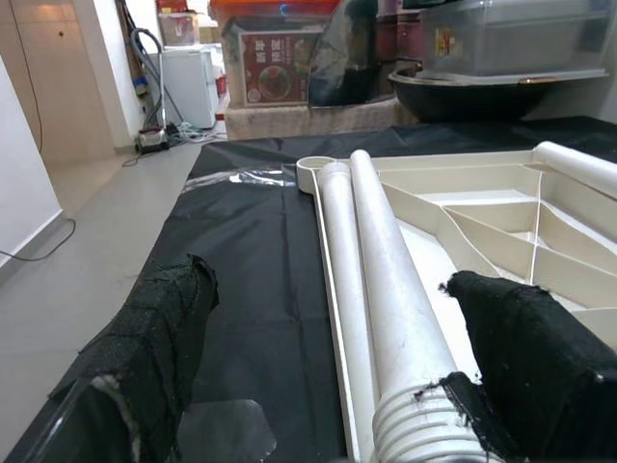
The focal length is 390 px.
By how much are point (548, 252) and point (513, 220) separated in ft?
0.285

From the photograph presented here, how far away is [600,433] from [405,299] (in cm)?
16.8

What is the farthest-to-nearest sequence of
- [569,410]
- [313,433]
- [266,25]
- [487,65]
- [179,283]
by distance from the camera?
[266,25], [487,65], [313,433], [179,283], [569,410]

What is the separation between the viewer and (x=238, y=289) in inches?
13.50

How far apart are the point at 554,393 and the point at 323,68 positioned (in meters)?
1.132

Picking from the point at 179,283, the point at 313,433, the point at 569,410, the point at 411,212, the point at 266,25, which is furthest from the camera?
the point at 266,25

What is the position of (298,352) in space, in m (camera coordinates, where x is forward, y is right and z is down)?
(0.274, -0.009, 0.083)

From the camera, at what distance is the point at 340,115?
43.82 inches

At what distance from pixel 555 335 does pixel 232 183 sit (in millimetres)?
541

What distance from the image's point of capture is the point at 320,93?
3.616 ft

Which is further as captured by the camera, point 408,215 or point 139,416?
point 408,215

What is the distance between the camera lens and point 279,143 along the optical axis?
768 mm

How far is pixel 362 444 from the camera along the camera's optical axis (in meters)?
0.180

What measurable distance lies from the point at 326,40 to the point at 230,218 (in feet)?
2.592

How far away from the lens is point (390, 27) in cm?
114.0

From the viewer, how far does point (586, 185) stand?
422 mm

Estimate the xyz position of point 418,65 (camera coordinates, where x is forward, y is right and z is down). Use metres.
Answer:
(1.033, 0.284, -0.444)

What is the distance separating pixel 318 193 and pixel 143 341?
39.4 centimetres

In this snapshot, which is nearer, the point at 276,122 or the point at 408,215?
the point at 408,215

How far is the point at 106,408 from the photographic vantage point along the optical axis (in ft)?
0.194

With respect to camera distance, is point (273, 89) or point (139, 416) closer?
point (139, 416)

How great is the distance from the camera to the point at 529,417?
2.73 inches

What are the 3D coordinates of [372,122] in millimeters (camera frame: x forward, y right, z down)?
(1124, 176, -316)
